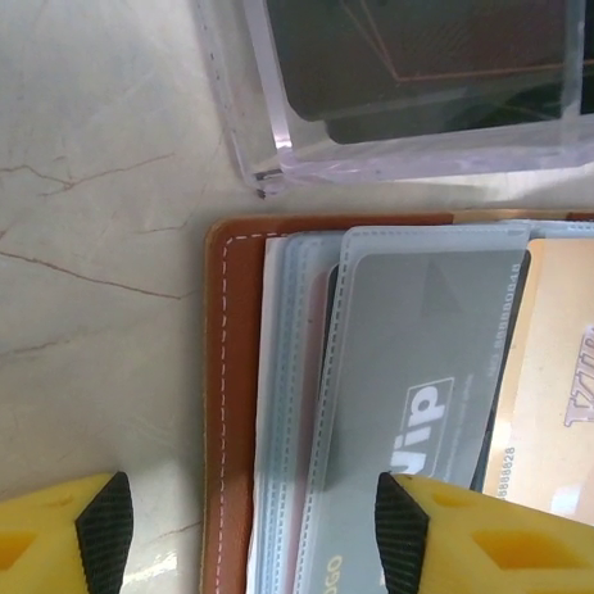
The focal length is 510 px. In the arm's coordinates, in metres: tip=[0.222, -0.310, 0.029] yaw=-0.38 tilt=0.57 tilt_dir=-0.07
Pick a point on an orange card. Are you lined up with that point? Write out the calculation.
Orange card: at (584, 398)
Going straight down, the gripper lands at: (242, 489)
Error right in the image: about 0.101 m
Error up in the image: about -0.003 m
Image right, in the arm's axes = (cos(yaw), sin(yaw)) = (cos(-0.38), sin(-0.38)) = (0.929, -0.371)
Image up, in the arm's axes = (-sin(yaw), cos(yaw)) = (0.371, 0.929)
Move = error right * image right + error up * image up = 0.101 * (0.929, -0.371) + (-0.003) * (0.371, 0.929) = (0.093, -0.040) m
Goal = tip + move = (0.222, -0.310) + (0.093, -0.040) = (0.315, -0.350) m
Distance to move = sqrt(0.093^2 + (-0.040)^2) = 0.101 m
Lined up (within 0.02 m)? 0.101 >= 0.02, so no
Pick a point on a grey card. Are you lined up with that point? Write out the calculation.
Grey card: at (417, 385)
Going straight down, the gripper lands at: (242, 489)
Error right in the image: about 0.039 m
Error up in the image: about 0.015 m
Image right, in the arm's axes = (cos(yaw), sin(yaw)) = (cos(-0.38), sin(-0.38)) = (0.929, -0.371)
Image up, in the arm's axes = (-sin(yaw), cos(yaw)) = (0.371, 0.929)
Move = error right * image right + error up * image up = 0.039 * (0.929, -0.371) + 0.015 * (0.371, 0.929) = (0.042, -0.001) m
Goal = tip + move = (0.222, -0.310) + (0.042, -0.001) = (0.264, -0.311) m
Distance to move = sqrt(0.042^2 + (-0.001)^2) = 0.042 m
Lined up (within 0.02 m)? 0.042 >= 0.02, so no
